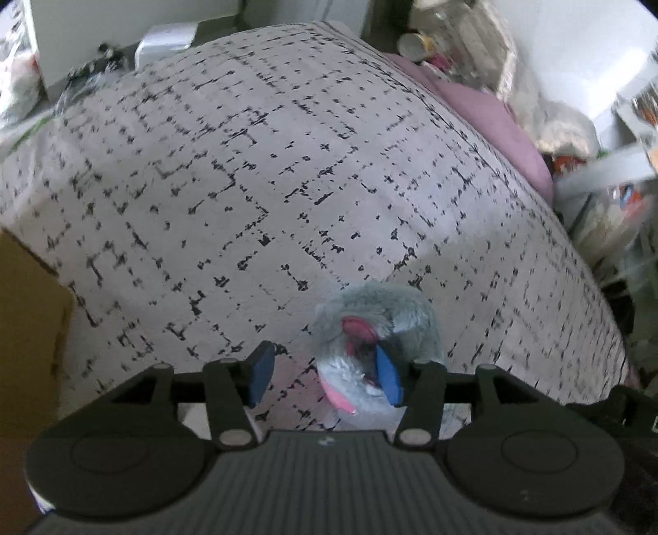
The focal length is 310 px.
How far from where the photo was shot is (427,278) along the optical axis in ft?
0.774

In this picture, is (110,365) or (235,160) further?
(235,160)

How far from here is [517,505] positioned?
1.35 inches

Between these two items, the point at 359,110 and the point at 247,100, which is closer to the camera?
the point at 247,100

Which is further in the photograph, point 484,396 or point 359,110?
point 359,110

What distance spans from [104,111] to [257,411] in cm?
29.5

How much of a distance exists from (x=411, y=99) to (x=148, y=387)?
0.372 meters

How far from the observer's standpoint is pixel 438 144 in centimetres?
29.8

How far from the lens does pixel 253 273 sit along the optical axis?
0.201 metres

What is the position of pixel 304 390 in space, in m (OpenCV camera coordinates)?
(-0.013, 0.071, 0.179)

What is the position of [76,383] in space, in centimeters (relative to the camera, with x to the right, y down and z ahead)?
(-16.1, 7.0, 13.9)

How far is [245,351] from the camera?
17.8 centimetres

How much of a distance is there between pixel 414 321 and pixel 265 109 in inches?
8.98

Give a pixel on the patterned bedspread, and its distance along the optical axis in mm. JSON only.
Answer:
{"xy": [288, 173], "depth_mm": 236}

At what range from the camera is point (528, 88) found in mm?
413

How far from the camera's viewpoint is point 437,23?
397 mm

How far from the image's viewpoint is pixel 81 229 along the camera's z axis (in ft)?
0.563

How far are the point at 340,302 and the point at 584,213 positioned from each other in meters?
0.790
